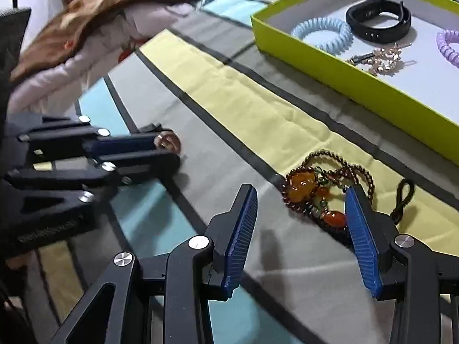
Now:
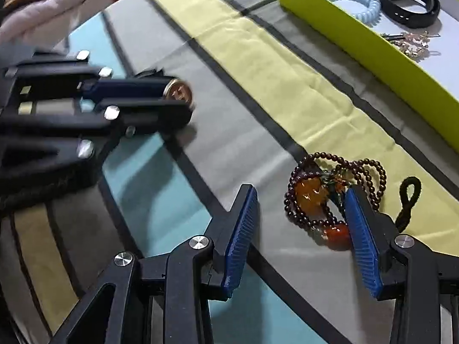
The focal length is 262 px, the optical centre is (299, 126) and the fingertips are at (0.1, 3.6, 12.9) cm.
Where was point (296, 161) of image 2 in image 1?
[278, 189]
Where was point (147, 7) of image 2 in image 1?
[146, 68]
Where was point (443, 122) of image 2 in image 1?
[419, 130]
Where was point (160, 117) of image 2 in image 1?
[151, 166]
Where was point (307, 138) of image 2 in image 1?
[287, 167]
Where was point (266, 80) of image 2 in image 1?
[248, 120]
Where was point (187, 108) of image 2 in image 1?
[177, 156]
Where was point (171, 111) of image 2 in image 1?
[160, 160]
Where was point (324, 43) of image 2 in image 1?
[300, 77]
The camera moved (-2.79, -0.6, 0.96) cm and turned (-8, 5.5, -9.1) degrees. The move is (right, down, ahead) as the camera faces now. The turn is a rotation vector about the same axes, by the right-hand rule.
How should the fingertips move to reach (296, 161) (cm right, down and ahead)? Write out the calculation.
In image 1: (278, 189)
Lens distortion: small
Without the rotation = (278, 189) rotated by (8, -5.5, 9.1) degrees = (246, 146)
Disparity in x = 246 − 296 = -50 px
Pixels from centre = 246 − 299 = -53 px
Depth = (focal length × move right − pixels from centre × move ahead) ÷ disparity = (262 × (-2.79) − (-53) × 0.96) ÷ (-50) = (-730.98 − (-50.88)) ÷ (-50) = -680.1 ÷ (-50) = 13.6 cm
Right of the camera = (x − centre x) × depth ÷ focal length = (296 − 299) × 13.6 ÷ 262 = -0.2 cm
Down from the camera = (y − centre y) × depth ÷ focal length = (161 − 126) × 13.6 ÷ 262 = 1.8 cm
From the fingertips = (right, down, depth) − fingertips = (-0.2, 1.8, 13.6) − (0.1, 3.6, 12.9) = (-0.3, -1.8, 0.7) cm
Between the fingers? maybe
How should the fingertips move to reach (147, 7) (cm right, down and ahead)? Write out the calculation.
In image 1: (146, 68)
Lens distortion: too large to triangulate
Depth by eye ≈ 20.8 cm
Right of the camera ≈ -15.0 cm
Down from the camera ≈ -11.8 cm
From the fingertips = (right, down, depth) − fingertips = (-15.0, -11.8, 20.8) − (0.1, 3.6, 12.9) = (-15.1, -15.4, 7.9) cm
Between the fingers? no
